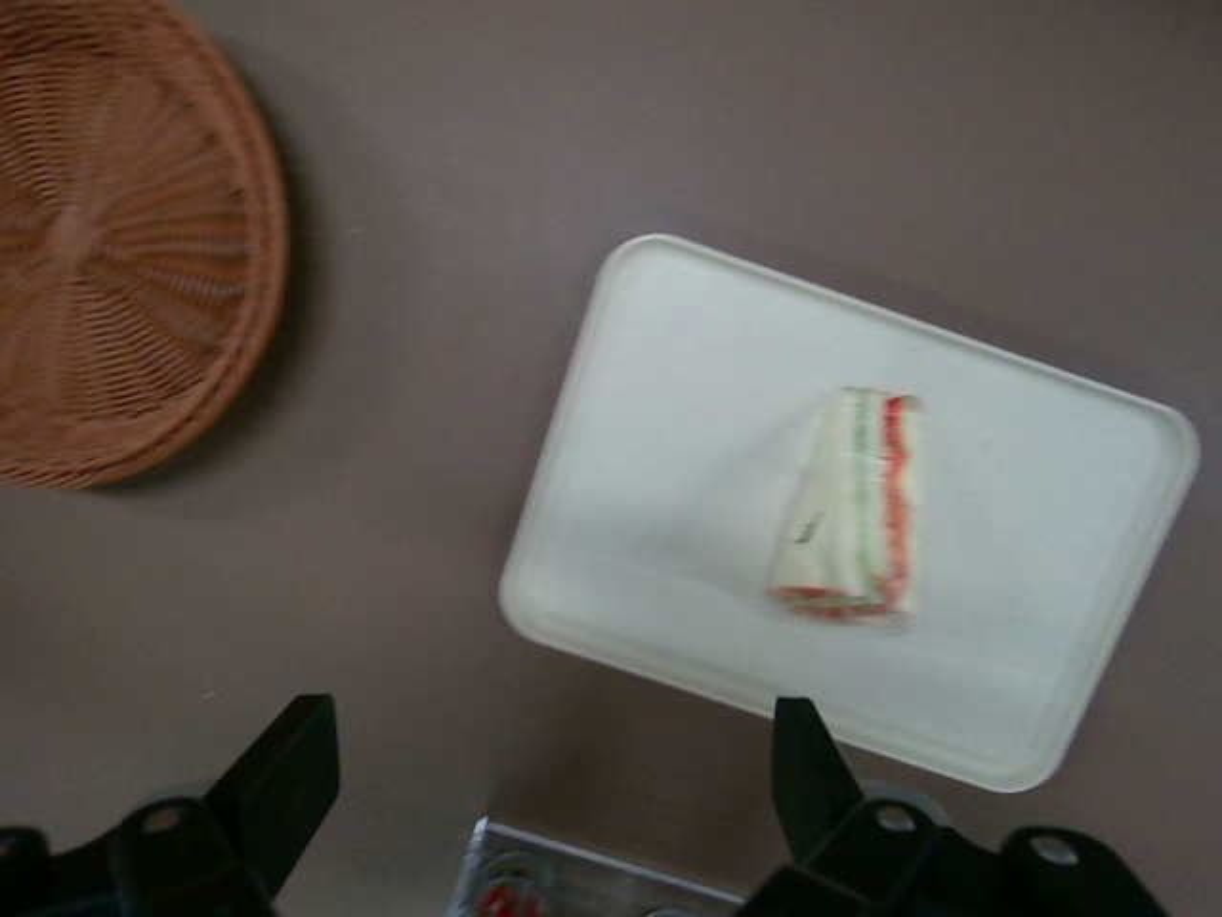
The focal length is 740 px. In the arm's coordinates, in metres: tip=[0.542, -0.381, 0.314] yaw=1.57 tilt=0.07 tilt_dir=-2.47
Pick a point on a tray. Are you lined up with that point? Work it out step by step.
Tray: at (711, 358)
Going straight down, the gripper lands at: (616, 497)
Offset right in the image ≈ 0.059 m
Offset up in the image ≈ 0.085 m
Image right, in the arm's axes = (cos(yaw), sin(yaw)) = (cos(1.57), sin(1.57)) = (0.001, 1.000)
Image up, in the arm's axes = (-sin(yaw), cos(yaw)) = (-1.000, 0.001)
Move = offset right × image right + offset up × image up = 0.059 × (0.001, 1.000) + 0.085 × (-1.000, 0.001) = (-0.085, 0.059) m
New position = tip + move = (0.542, -0.381) + (-0.085, 0.059) = (0.457, -0.322) m
Length of the move = √((-0.085)² + 0.059²) = 0.103 m
Lined up (within 0.02 m)? 0.103 ≥ 0.02, so no
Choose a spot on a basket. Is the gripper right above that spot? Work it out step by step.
Basket: at (142, 186)
Going straight down, the gripper lands at: (616, 497)
Offset right in the image ≈ -0.281 m
Offset up in the image ≈ 0.193 m
Image right, in the arm's axes = (cos(yaw), sin(yaw)) = (cos(1.57), sin(1.57)) = (0.001, 1.000)
Image up, in the arm's axes = (-sin(yaw), cos(yaw)) = (-1.000, 0.001)
Move = offset right × image right + offset up × image up = -0.281 × (0.001, 1.000) + 0.193 × (-1.000, 0.001) = (-0.193, -0.281) m
New position = tip + move = (0.542, -0.381) + (-0.193, -0.281) = (0.349, -0.662) m
Length of the move = √((-0.193)² + (-0.281)²) = 0.341 m
Lined up (within 0.02 m)? 0.341 ≥ 0.02, so no
